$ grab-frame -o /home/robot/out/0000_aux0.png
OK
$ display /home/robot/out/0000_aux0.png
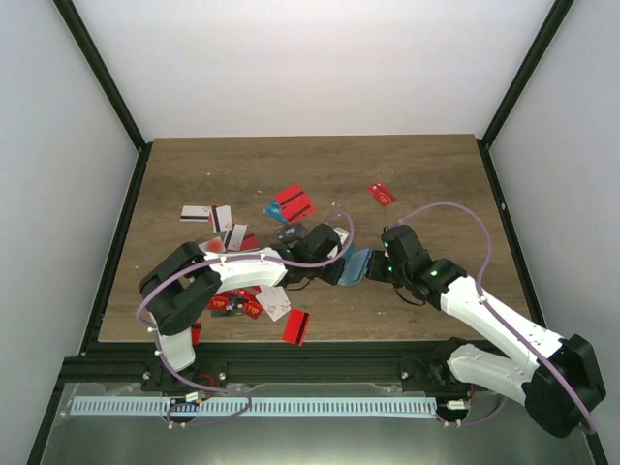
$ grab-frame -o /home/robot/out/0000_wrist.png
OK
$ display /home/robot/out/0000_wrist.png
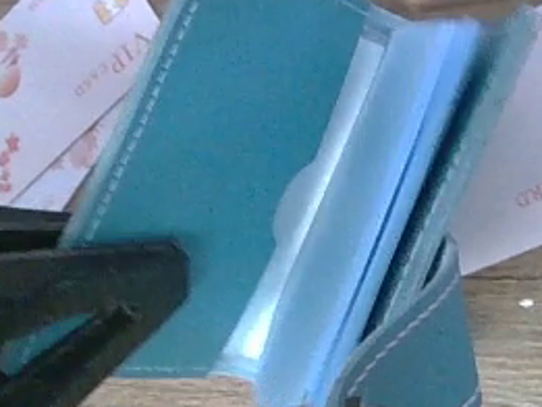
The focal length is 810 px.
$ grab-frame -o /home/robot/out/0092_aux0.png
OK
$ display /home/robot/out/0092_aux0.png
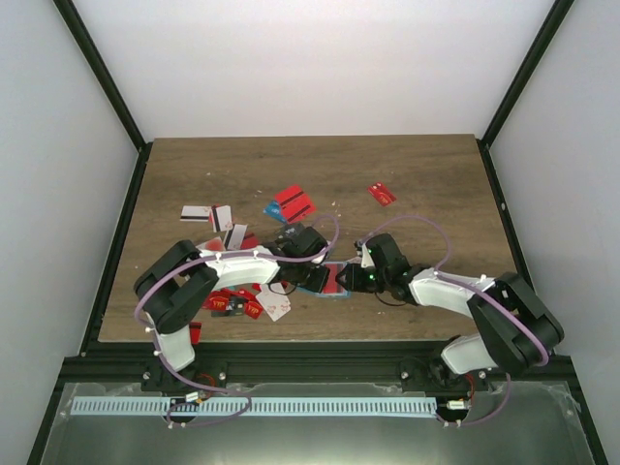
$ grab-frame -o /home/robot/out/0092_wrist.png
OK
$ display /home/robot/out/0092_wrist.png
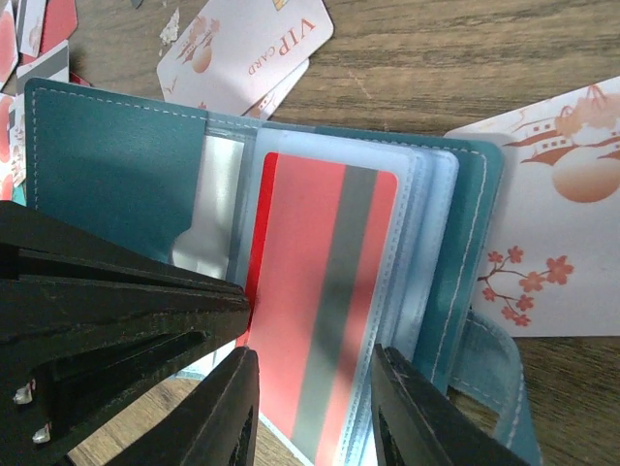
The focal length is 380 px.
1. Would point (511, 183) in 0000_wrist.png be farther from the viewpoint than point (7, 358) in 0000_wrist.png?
Yes
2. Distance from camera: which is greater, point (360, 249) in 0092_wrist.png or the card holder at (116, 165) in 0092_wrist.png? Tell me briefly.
It's the card holder at (116, 165) in 0092_wrist.png.
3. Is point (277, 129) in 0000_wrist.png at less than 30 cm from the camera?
Yes
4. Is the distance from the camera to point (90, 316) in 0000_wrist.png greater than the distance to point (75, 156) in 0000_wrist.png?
No
